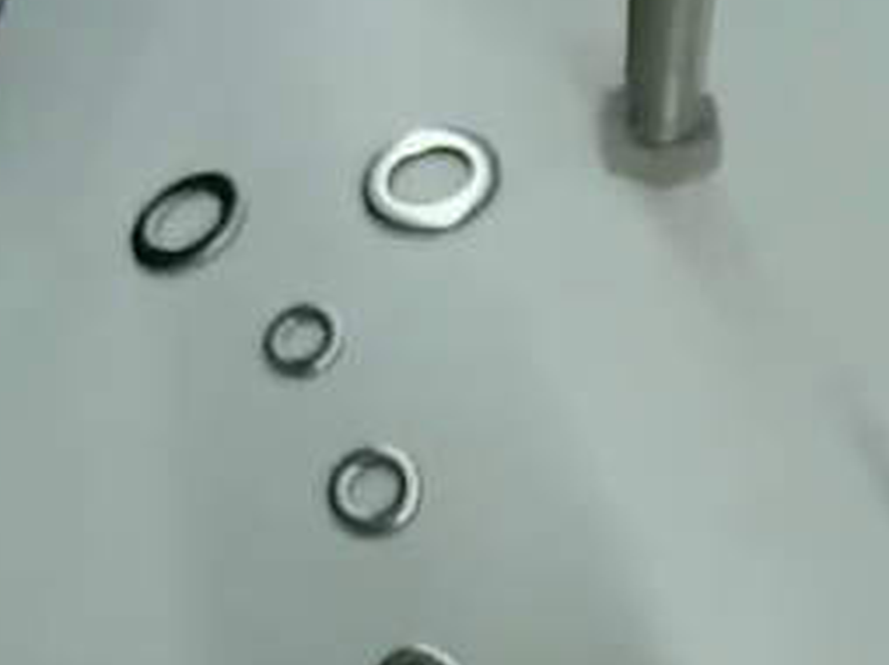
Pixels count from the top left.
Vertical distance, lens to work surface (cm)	13.5
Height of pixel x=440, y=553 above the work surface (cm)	0.0
